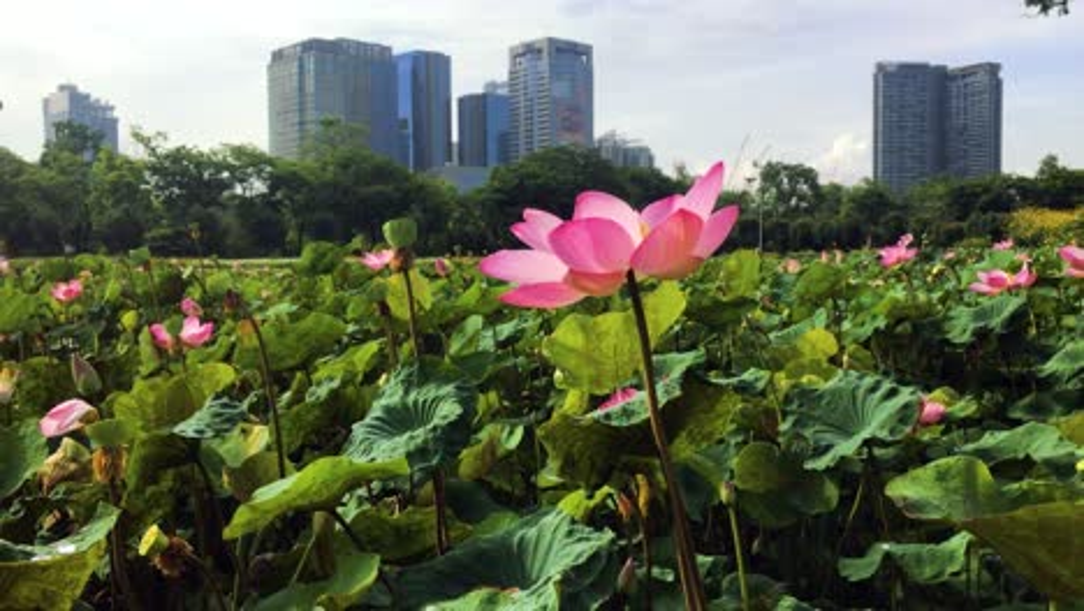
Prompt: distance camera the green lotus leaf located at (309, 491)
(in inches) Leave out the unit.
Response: 64.3

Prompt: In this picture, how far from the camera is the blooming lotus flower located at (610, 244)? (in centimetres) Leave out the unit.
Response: 150.9

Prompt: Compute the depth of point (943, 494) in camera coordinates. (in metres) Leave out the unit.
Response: 1.689

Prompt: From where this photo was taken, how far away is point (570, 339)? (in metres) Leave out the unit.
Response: 1.923

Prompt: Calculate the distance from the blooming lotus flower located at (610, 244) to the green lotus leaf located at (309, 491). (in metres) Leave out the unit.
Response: 0.403

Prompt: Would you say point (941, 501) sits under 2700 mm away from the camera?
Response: Yes

